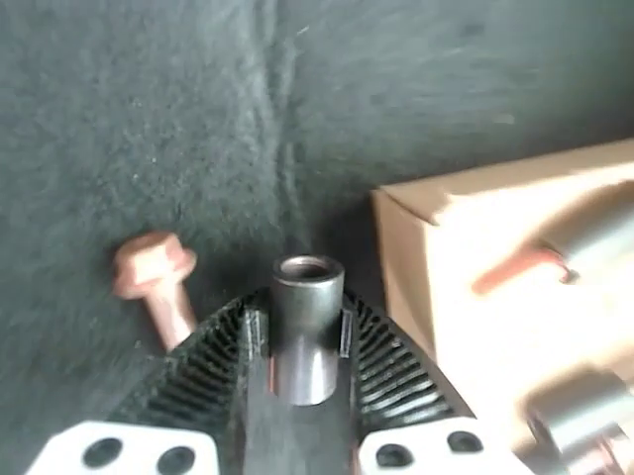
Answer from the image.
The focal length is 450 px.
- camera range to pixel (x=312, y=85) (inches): 6
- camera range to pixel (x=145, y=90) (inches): 5
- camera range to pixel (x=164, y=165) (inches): 6
